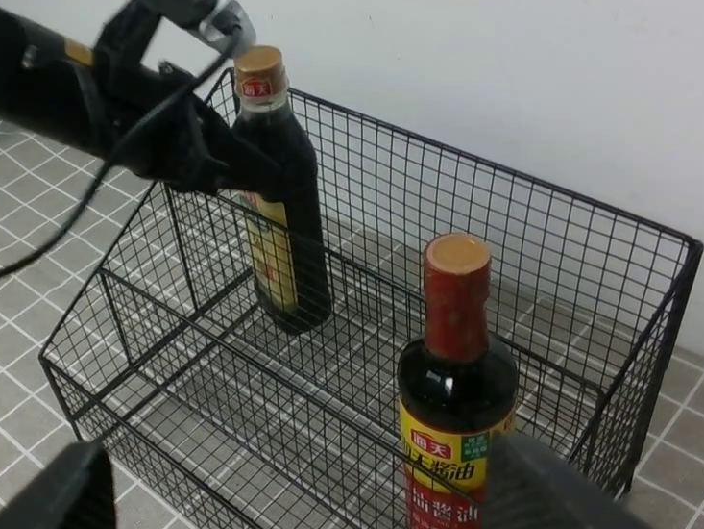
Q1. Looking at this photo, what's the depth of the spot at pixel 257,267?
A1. 28.5 inches

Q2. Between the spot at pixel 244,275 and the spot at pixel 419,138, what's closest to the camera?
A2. The spot at pixel 419,138

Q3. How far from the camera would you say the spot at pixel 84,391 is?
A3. 26.9 inches

